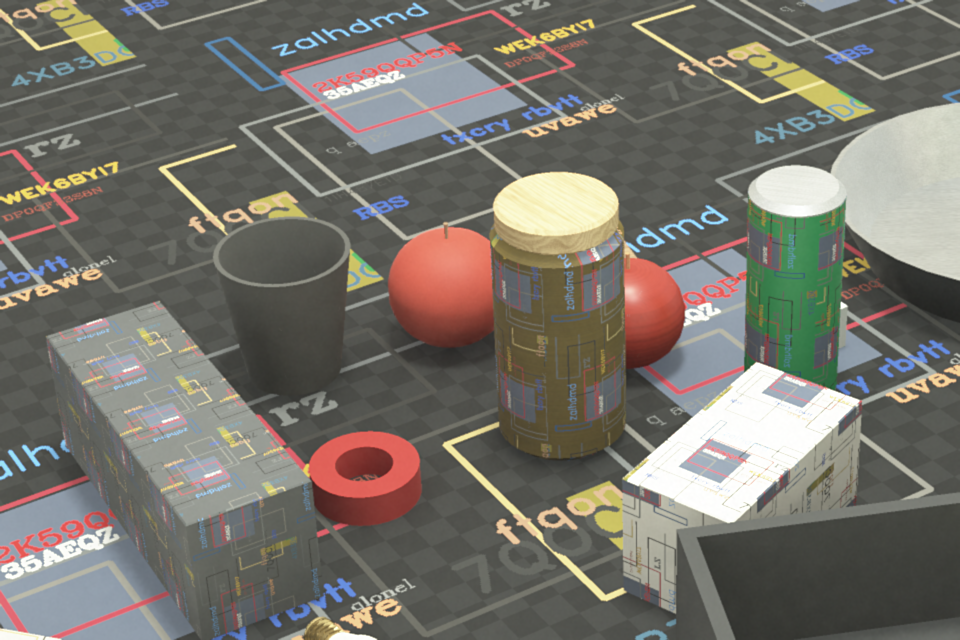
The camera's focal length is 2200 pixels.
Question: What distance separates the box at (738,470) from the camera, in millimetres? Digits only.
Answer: 1084

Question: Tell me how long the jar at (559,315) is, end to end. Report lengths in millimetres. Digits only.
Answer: 159

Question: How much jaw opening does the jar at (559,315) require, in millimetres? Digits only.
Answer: 70

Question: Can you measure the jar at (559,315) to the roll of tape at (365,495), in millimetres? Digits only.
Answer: 141

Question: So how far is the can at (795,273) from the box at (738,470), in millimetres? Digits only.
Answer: 156

